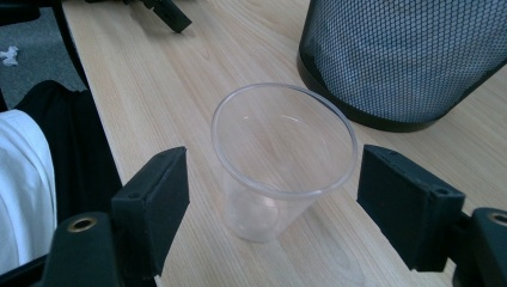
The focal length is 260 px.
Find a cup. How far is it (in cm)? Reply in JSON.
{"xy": [287, 175], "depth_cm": 22.0}
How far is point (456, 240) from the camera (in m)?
0.07
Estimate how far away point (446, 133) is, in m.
0.28
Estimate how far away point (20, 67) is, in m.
1.00
